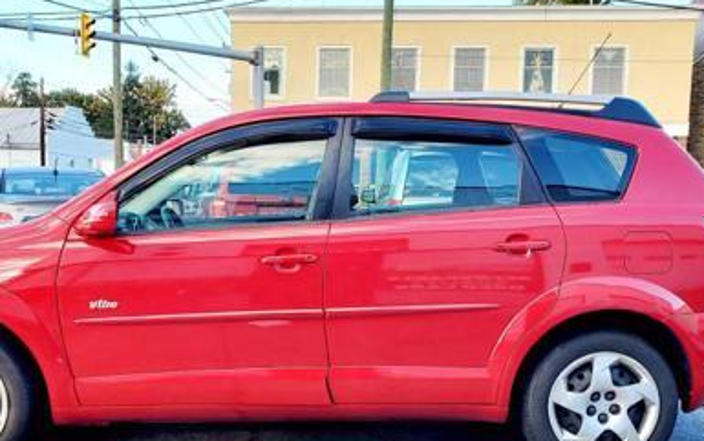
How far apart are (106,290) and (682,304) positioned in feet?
8.57

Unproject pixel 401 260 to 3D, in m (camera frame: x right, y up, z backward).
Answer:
(0.22, -0.18, -3.35)

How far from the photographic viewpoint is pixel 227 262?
328 cm

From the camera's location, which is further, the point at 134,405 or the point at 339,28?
the point at 339,28

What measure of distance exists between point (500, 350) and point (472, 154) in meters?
0.92

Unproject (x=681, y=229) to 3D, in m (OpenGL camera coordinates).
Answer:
(1.50, -0.05, -3.53)

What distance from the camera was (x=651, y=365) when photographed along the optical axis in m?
3.48

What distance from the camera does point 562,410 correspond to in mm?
3498

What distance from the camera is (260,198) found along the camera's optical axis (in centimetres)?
343

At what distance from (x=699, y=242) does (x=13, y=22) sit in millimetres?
17568

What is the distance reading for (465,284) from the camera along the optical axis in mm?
3376

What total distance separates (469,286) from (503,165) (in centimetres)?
61

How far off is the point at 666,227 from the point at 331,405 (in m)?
1.74

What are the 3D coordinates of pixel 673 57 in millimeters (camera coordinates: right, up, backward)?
(11501, 5811, -28000)

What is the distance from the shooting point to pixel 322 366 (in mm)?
3352

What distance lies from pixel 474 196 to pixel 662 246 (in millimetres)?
877

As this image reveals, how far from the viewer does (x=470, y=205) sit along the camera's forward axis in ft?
11.4

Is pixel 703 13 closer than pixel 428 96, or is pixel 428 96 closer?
pixel 428 96

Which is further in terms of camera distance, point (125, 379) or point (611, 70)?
point (611, 70)

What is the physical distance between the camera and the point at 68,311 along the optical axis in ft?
10.7

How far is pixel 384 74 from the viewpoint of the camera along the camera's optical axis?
713 inches
